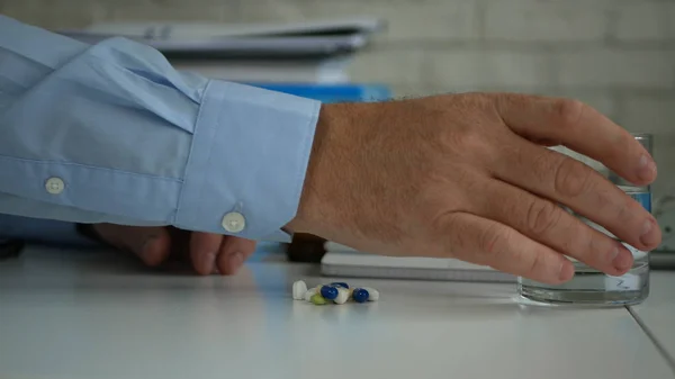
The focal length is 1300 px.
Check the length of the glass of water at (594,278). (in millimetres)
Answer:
About 102 millimetres.
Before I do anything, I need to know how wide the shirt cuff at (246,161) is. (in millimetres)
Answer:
About 67 millimetres.
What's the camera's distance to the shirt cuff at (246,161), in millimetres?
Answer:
About 732 millimetres.
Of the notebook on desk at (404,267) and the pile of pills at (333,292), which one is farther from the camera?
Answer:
The notebook on desk.
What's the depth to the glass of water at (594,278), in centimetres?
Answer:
About 73.1 centimetres.
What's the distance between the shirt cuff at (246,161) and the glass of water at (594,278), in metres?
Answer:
About 0.207 metres.
